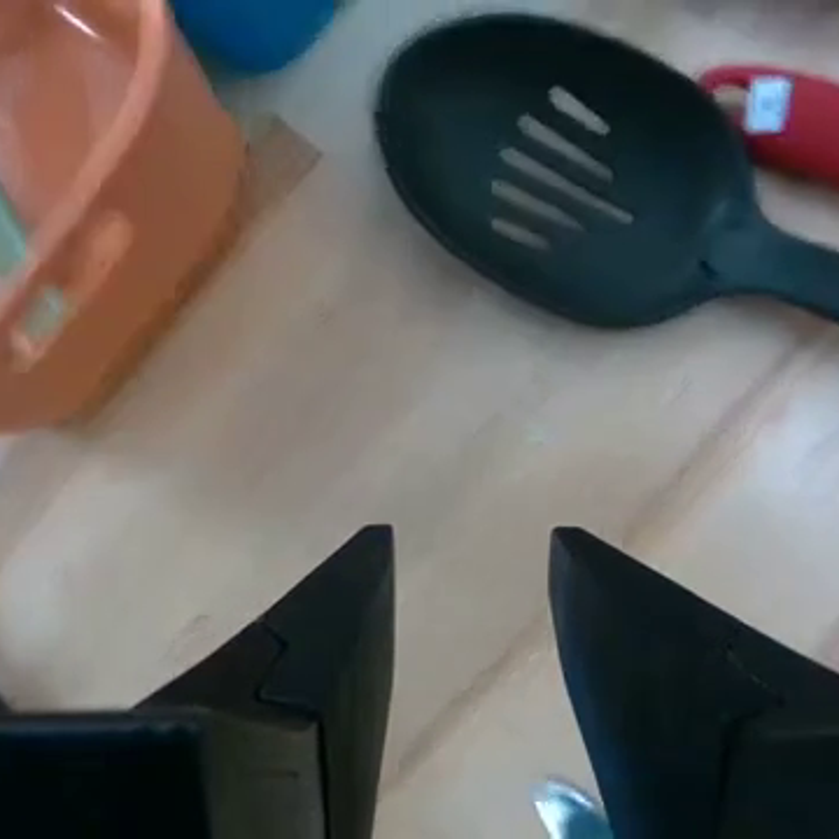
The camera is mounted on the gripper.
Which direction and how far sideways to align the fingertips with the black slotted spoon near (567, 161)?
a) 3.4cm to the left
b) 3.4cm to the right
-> b
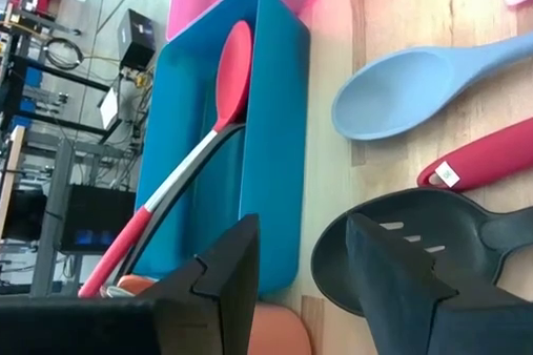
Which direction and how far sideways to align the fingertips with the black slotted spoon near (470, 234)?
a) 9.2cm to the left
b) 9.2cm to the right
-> b
